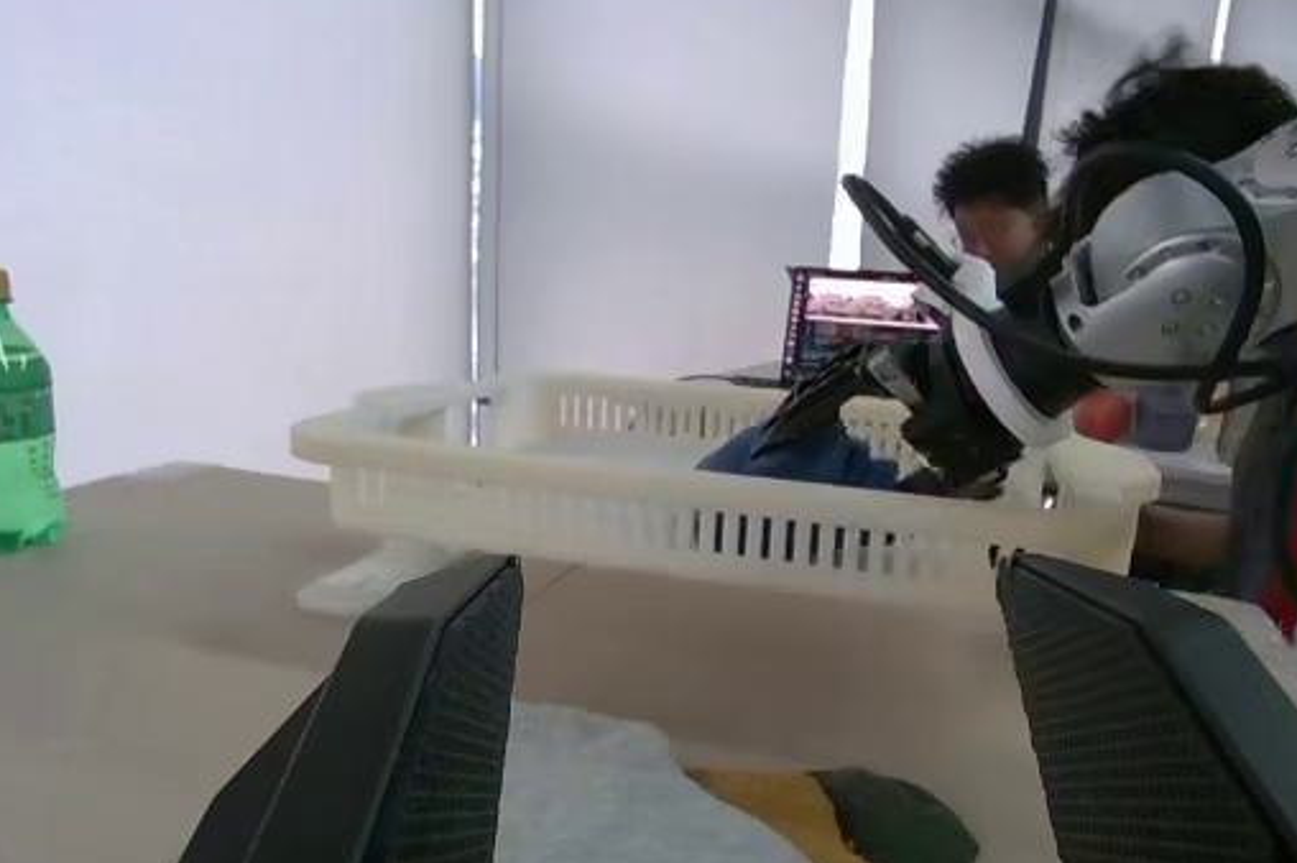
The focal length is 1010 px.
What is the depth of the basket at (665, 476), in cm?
45.8
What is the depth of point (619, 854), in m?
0.300
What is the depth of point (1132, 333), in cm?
35.1
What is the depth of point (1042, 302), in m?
0.378
